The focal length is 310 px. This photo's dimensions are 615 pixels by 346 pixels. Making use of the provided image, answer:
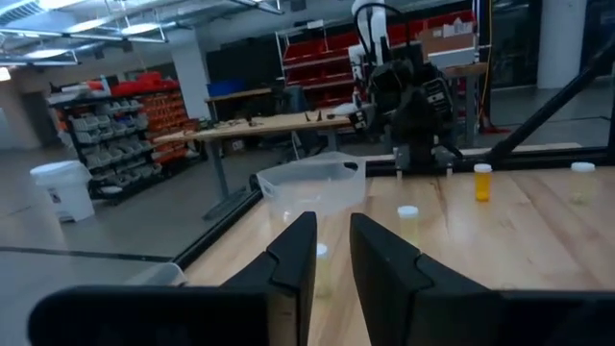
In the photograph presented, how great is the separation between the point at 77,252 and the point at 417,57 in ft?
9.968

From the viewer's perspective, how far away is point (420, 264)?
6.9 centimetres

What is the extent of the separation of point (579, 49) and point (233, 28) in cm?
500.7

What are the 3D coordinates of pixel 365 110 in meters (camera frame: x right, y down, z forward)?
(0.102, -0.120, 0.568)

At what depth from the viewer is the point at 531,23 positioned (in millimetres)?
4372

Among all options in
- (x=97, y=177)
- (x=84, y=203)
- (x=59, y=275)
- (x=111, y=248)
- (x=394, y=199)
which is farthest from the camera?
(x=97, y=177)

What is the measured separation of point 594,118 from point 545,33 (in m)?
1.596

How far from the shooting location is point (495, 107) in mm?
4286

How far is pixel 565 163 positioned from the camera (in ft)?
2.036

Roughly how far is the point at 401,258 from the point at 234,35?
18.741ft

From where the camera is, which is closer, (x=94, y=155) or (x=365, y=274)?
(x=365, y=274)

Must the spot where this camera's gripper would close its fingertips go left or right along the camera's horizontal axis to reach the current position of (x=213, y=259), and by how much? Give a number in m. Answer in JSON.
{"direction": "left", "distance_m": 0.164}

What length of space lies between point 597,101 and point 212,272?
5.385 metres

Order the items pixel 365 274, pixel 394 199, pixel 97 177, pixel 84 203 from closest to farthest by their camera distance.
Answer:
pixel 365 274 → pixel 394 199 → pixel 84 203 → pixel 97 177

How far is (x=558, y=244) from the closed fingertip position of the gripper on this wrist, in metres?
0.429

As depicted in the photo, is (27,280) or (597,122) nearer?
(27,280)

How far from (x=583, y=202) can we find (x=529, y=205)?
7.6 cm

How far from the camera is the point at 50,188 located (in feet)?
10.134

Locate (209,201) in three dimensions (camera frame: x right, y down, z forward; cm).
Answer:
(-106.0, 26.7, 327.1)

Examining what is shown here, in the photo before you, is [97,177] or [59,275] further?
[97,177]

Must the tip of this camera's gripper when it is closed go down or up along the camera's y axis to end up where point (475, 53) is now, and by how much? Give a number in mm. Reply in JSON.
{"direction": "up", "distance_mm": 839}

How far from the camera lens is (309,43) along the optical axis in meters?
3.897

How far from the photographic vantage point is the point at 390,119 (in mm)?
563

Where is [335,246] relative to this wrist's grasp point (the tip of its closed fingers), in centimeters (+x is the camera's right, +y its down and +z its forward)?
(3.0, 8.9, 36.8)

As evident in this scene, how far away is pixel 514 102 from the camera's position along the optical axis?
170.84 inches

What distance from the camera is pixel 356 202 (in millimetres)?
609

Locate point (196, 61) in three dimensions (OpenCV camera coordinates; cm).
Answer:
(-194.4, -195.7, 531.7)
